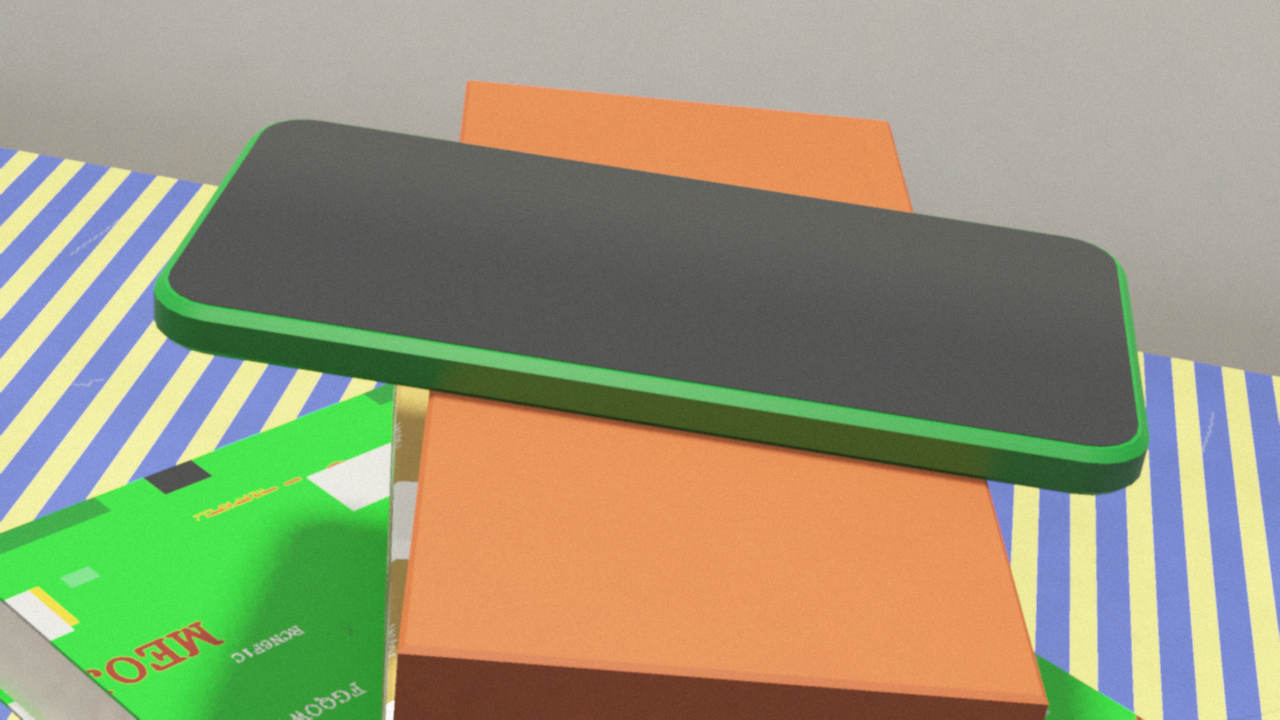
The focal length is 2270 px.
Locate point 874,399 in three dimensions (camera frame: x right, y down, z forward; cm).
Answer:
(3.4, 0.6, 32.7)

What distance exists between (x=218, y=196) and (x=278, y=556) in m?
0.089

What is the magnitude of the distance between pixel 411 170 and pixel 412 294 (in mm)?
42

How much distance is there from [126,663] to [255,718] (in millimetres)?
26

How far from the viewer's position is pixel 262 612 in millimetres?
407

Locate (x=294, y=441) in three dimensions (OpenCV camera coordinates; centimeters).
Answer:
(-6.9, 1.6, 45.7)

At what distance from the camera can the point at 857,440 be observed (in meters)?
0.325

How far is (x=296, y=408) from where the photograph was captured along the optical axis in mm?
610

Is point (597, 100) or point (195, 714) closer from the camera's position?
point (195, 714)

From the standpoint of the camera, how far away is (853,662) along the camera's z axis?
286 millimetres

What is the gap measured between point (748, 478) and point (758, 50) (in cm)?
39.7

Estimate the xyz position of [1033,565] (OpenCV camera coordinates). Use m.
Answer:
(0.101, 0.053, 0.585)

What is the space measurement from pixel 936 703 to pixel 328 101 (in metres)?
0.487

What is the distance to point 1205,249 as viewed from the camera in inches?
27.87

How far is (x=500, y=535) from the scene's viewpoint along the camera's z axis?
0.989 feet

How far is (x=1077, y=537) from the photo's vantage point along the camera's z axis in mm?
599

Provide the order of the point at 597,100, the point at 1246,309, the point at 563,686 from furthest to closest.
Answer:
1. the point at 1246,309
2. the point at 597,100
3. the point at 563,686

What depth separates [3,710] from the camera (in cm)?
49.1

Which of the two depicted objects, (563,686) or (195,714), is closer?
(563,686)

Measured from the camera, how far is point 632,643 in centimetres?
28.4

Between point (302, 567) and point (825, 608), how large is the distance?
0.152 metres

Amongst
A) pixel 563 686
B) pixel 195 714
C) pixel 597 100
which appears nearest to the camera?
pixel 563 686
